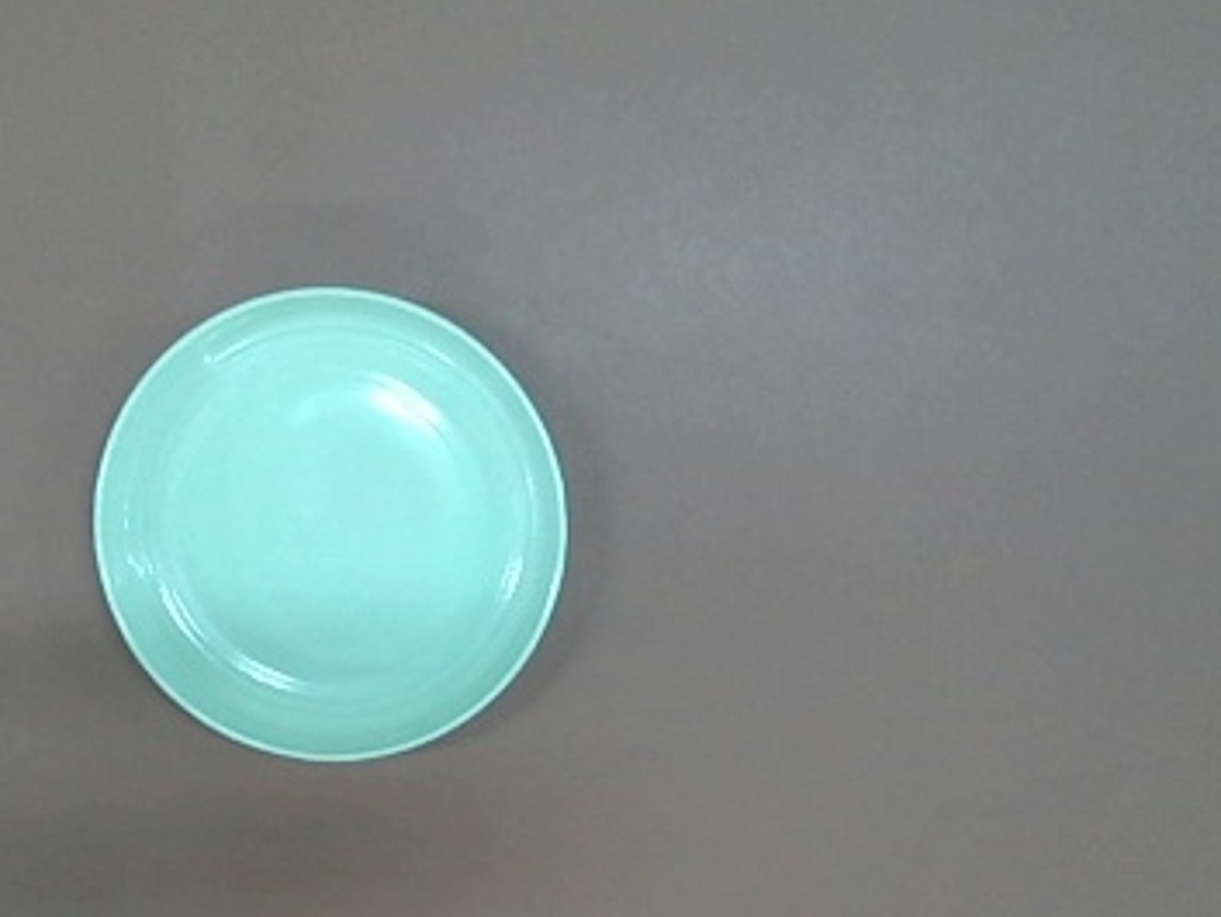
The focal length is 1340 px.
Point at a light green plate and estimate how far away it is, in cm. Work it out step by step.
Position in the image: (330, 489)
Endpoints: (164, 358), (496, 690)
Apparent size = √((496 − 164)² + (690 − 358)²) = 470 px
Real size ≈ 19.5 cm
Distance from the camera = focal length × real size / apparent size = 1340 × 19.5 / 470 = 55.6 cm
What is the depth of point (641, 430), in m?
0.577
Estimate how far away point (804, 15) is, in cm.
54.8
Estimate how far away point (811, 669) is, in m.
0.594
